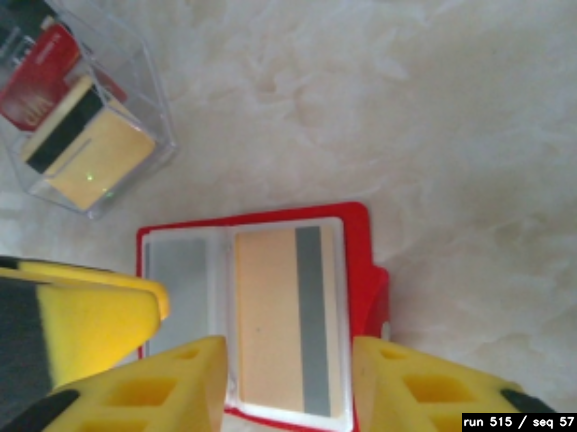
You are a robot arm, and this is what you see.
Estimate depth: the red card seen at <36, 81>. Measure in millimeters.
227 millimeters
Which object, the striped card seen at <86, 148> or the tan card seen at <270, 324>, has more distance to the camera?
The striped card
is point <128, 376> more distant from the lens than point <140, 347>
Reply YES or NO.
NO
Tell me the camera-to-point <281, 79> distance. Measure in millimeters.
190 millimeters
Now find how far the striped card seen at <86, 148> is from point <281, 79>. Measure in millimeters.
134 millimeters
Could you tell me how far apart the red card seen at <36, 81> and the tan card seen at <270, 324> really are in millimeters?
216 millimeters
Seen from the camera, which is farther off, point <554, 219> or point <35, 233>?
Point <35, 233>
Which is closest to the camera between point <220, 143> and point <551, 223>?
Point <551, 223>
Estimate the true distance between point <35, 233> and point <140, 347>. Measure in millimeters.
180 millimeters
